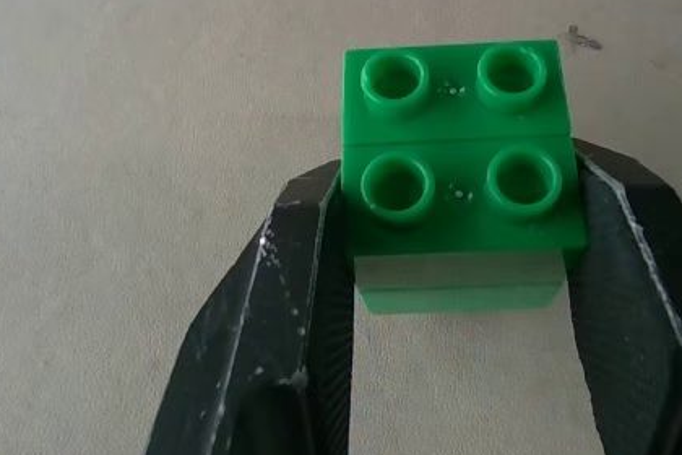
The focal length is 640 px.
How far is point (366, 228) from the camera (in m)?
0.09
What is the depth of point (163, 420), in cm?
6.0
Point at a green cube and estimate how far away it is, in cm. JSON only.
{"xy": [458, 161], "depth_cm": 8.9}
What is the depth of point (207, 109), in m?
0.14
